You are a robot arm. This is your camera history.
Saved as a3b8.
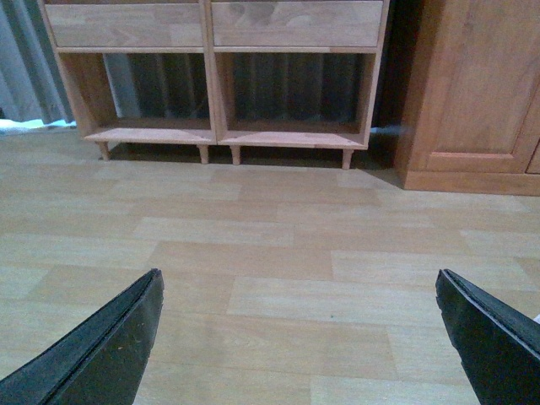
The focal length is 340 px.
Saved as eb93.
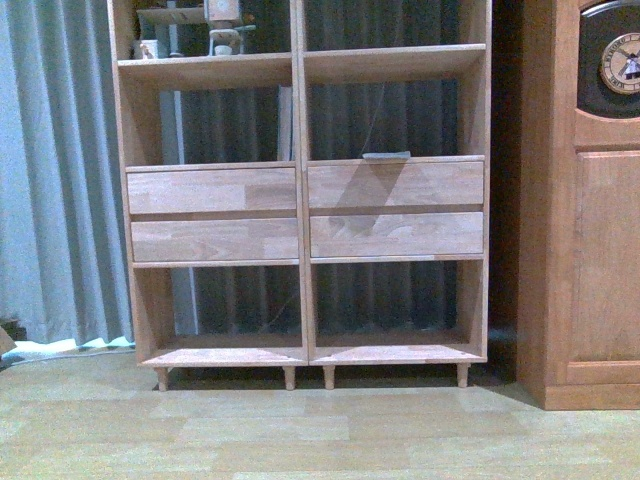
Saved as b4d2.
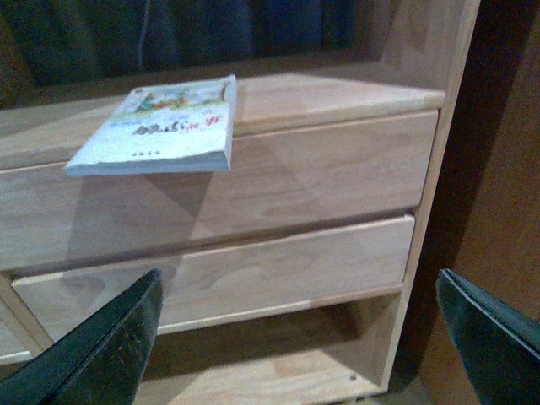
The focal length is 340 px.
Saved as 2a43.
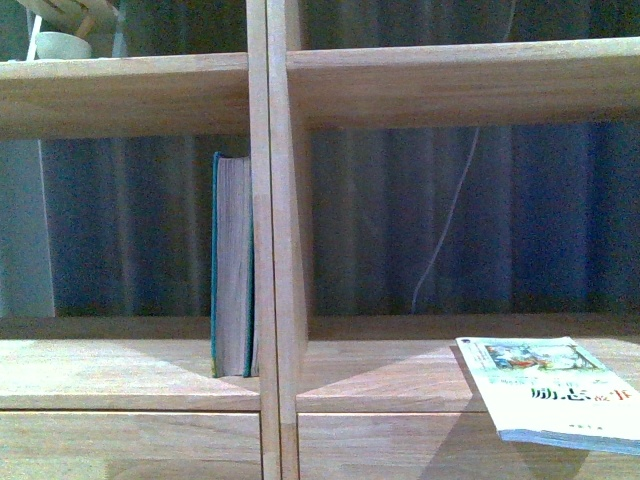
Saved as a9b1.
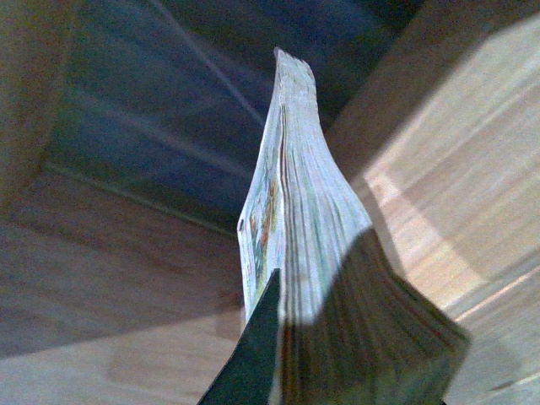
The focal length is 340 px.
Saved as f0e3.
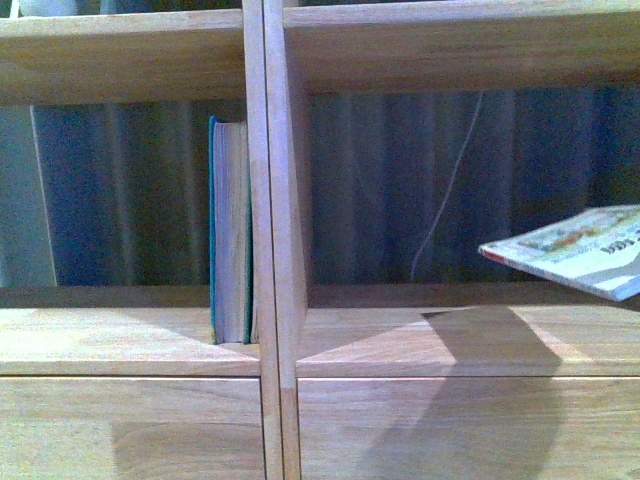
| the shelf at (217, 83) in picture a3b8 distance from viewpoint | 47.5 inches |
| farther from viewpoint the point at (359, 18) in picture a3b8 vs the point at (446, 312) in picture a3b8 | the point at (359, 18) in picture a3b8 |
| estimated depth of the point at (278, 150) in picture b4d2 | 14.8 inches |
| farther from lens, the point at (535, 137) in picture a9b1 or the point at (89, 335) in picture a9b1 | the point at (89, 335) in picture a9b1 |
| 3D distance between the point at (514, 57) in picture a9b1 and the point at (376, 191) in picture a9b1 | 5.4 inches |
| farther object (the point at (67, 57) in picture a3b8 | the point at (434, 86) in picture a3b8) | the point at (67, 57) in picture a3b8 |
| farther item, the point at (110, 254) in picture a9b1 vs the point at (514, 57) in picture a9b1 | the point at (110, 254) in picture a9b1 |
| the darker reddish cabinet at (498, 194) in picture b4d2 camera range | 18.2 inches |
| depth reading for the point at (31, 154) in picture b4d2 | 13.6 inches |
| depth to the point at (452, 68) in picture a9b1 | 11.0 inches |
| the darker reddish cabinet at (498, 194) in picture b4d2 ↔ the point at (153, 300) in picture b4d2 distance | 20.1 inches |
